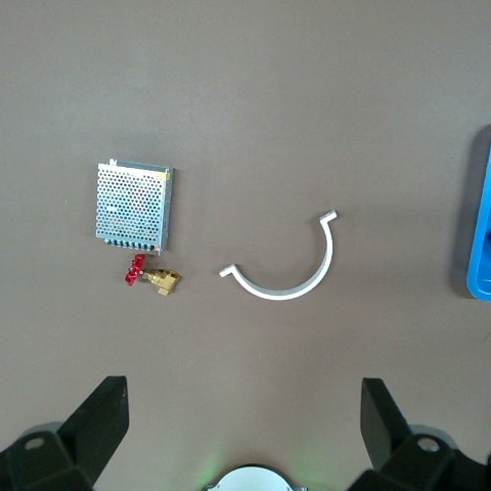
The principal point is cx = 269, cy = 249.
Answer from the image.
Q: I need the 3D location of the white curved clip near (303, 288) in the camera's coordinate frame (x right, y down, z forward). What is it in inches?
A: (2.1, 2.4, 24.0)
